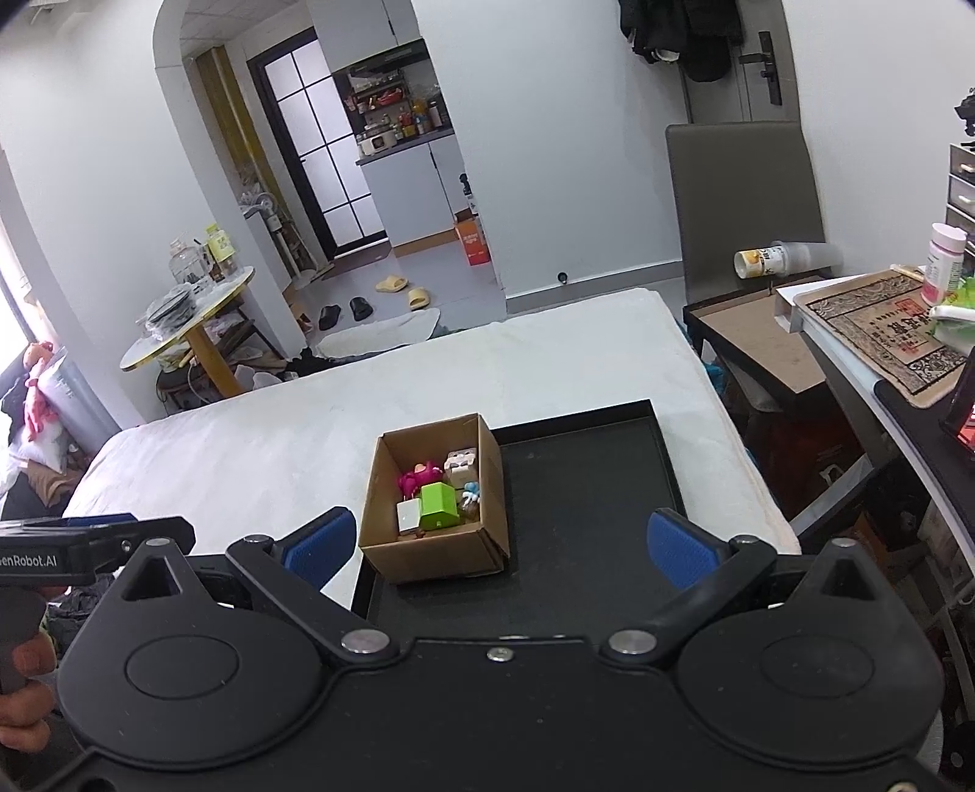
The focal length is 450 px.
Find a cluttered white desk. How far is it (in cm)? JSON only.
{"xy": [884, 329], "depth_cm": 32.0}
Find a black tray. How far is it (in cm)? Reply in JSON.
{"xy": [585, 463], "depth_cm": 61.1}
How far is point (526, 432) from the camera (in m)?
0.669
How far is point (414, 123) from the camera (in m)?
2.663
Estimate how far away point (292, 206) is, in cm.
312.0
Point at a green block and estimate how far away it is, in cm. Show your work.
Position in the image: (440, 504)
Opposite edges: (419, 509), (457, 502)
Apparent size = √((457 − 419)² + (509 − 502)²) = 39 px
Physical size ≈ 5.0 cm
Distance from the camera = focal length × physical size / apparent size = 450 × 5.0 / 39 = 57.7 cm
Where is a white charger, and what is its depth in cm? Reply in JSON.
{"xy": [407, 515], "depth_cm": 58.4}
